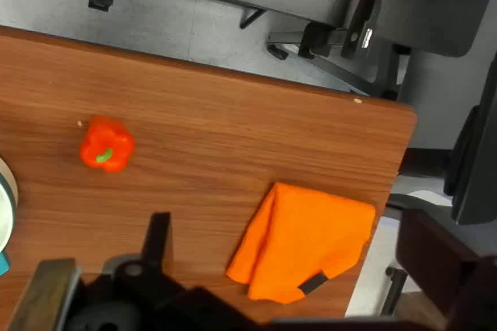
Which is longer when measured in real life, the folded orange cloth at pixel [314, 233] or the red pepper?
folded orange cloth

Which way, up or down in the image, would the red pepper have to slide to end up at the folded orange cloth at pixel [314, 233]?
down

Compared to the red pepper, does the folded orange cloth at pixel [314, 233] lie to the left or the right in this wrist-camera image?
right

